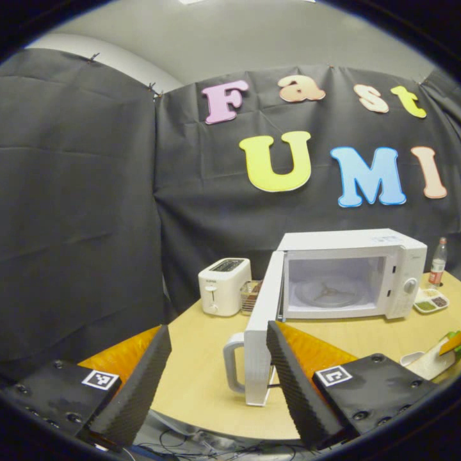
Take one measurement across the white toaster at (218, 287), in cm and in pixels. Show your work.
Physical size ≈ 14.4 cm
Endpoints: (199, 287), (241, 287)
Size in the image = 241 - 199 = 42 px
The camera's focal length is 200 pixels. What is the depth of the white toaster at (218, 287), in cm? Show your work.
Distance from the camera = focal length × physical size / size in the image = 200 × 14.4 / 42 = 68.6 cm
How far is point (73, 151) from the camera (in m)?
0.648
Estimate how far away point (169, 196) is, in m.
1.055
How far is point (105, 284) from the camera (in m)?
0.765
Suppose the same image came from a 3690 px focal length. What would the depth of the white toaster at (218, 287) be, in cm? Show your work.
Distance from the camera = focal length × physical size / size in the image = 3690 × 14.4 / 42 = 1265.1 cm
